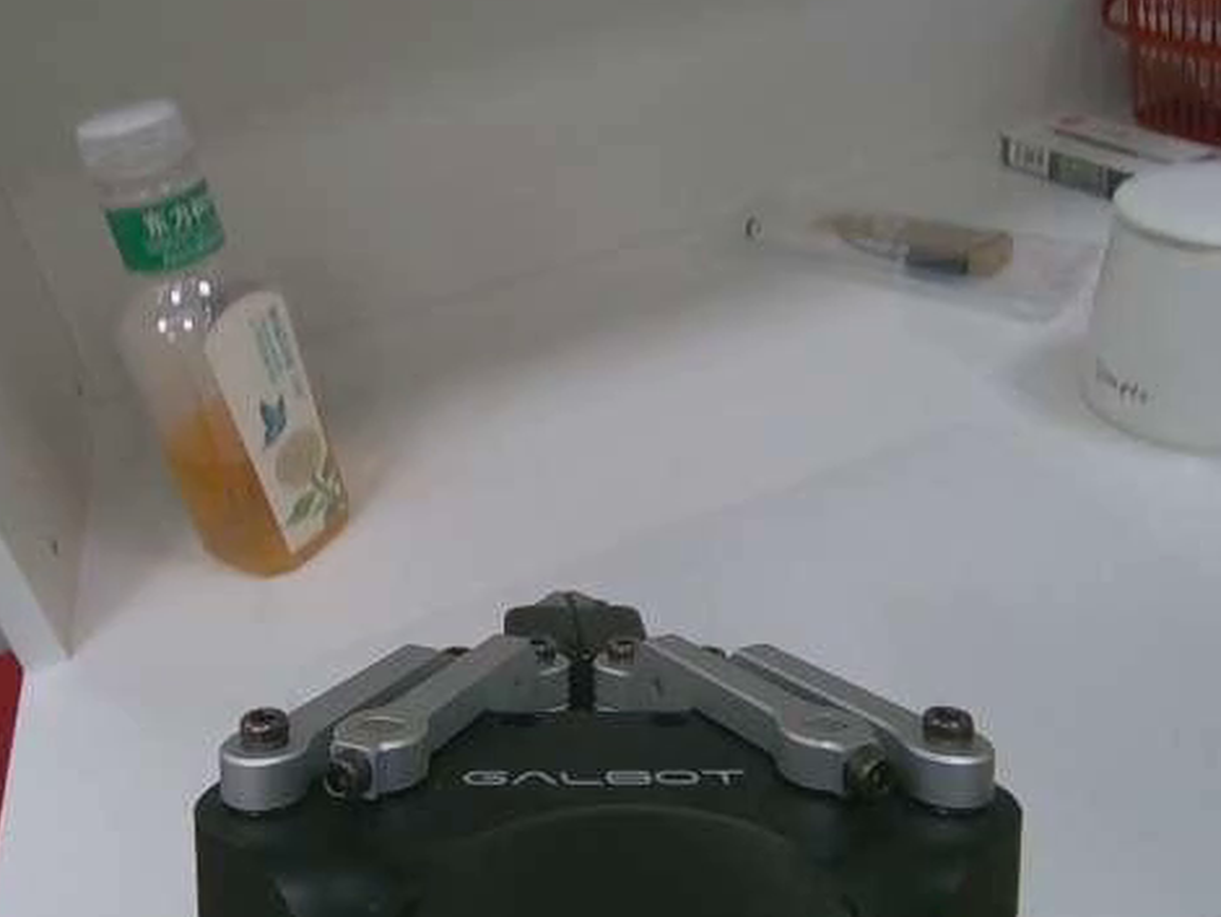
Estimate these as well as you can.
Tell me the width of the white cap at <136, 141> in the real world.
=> About 4.0 cm.
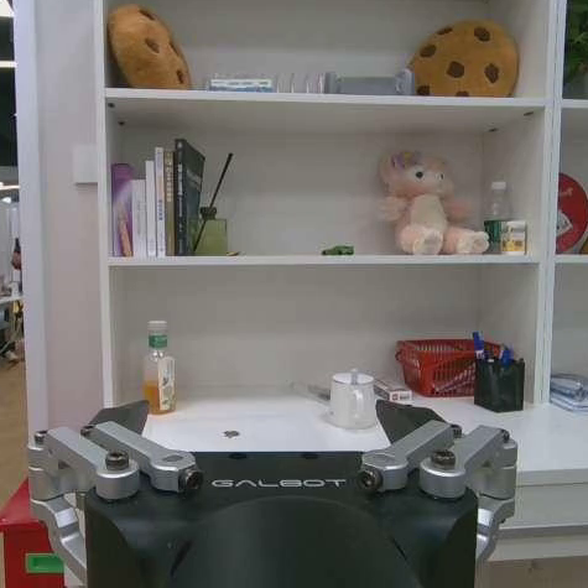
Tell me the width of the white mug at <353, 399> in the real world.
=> About 8.8 cm.
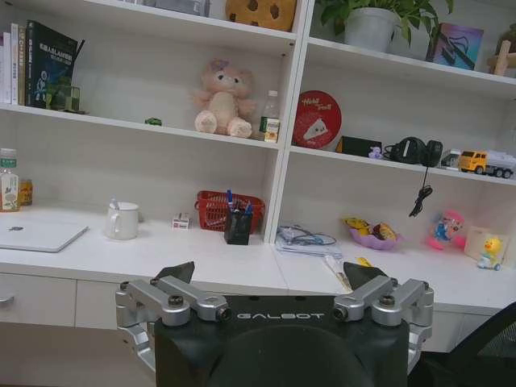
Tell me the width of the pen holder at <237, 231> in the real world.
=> About 8.0 cm.
